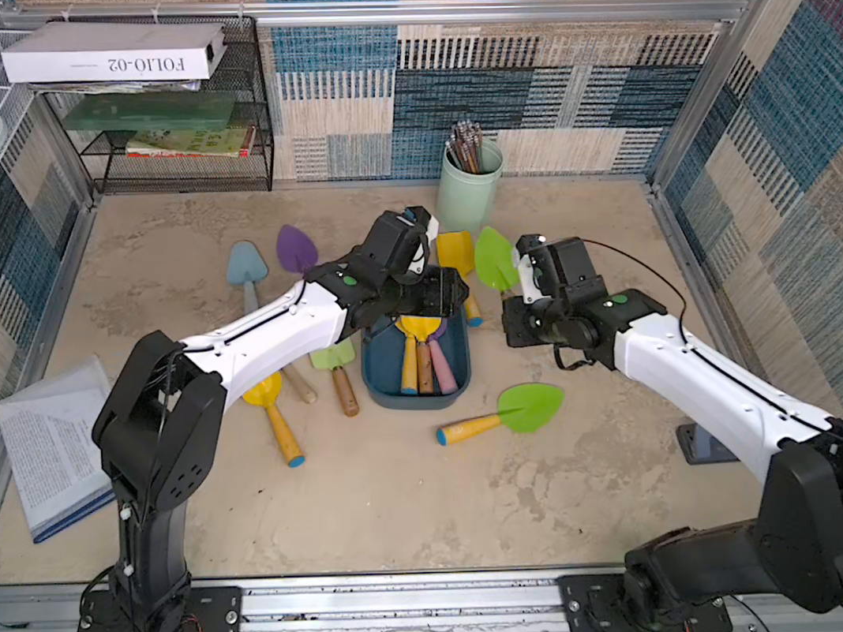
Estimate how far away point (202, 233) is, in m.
1.155
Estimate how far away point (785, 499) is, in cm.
43.5
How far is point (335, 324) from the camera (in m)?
0.622
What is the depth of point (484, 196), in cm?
108.2
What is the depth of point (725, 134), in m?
1.059
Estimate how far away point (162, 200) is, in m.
1.219
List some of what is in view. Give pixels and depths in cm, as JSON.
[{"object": "colored pencils bundle", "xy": [465, 142], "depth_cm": 105.2}, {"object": "black wire shelf rack", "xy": [214, 136], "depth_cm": 103.8}, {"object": "colourful book on shelf", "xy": [218, 142], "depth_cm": 102.6}, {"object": "white folio box", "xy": [185, 52], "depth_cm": 80.0}, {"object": "green trowel yellow handle", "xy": [524, 408], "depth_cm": 92.8}, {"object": "mint green pencil cup", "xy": [467, 201], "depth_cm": 109.1}]
